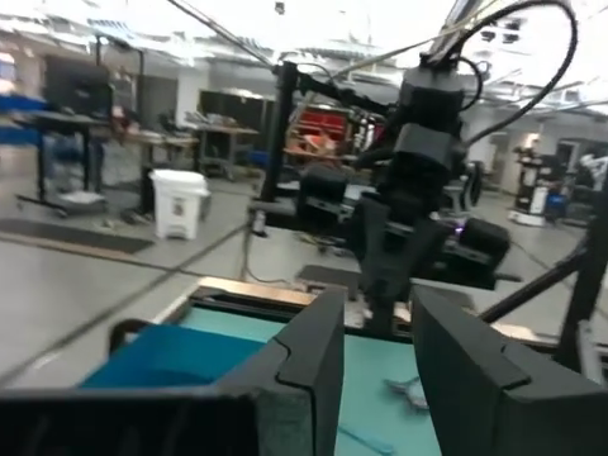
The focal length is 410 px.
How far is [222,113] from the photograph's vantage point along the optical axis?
18.369 ft

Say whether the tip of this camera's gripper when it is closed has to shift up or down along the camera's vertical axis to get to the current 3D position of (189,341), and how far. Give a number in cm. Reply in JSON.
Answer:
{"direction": "down", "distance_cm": 14.3}

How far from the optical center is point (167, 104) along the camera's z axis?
214.68 inches

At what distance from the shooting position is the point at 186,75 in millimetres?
5424

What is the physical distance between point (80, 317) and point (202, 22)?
4.168 meters

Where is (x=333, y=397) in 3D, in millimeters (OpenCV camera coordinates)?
(6, 33, 80)

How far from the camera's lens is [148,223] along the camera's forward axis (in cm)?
425.7

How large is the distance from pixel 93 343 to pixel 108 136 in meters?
2.744

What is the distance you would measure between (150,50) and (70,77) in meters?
1.659

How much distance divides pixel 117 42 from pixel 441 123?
582.4 centimetres

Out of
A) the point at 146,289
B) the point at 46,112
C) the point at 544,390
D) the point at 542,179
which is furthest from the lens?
the point at 542,179

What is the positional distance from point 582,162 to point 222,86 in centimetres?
467.8

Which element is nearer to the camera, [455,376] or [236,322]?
[455,376]

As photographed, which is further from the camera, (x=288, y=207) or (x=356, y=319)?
(x=288, y=207)

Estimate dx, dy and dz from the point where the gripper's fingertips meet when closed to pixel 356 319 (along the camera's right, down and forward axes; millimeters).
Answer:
(84, 160, 691)

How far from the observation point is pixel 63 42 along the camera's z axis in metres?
5.144

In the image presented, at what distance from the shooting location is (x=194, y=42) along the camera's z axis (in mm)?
5324

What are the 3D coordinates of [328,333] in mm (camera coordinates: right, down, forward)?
(5, 20, 76)

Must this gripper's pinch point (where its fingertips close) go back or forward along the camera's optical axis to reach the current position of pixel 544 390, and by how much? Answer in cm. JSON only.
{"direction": "back", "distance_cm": 5.4}

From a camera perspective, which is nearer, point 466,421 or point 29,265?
point 466,421

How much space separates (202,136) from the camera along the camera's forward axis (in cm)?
561.0

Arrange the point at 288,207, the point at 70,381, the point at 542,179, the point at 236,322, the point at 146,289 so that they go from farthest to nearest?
the point at 542,179, the point at 146,289, the point at 70,381, the point at 288,207, the point at 236,322

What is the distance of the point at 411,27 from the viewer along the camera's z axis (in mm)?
4641

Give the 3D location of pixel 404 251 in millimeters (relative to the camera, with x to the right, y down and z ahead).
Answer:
(84, 19, 334)

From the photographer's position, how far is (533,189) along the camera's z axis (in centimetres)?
502.7

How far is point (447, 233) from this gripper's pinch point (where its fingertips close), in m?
0.252

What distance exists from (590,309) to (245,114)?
538.1 cm
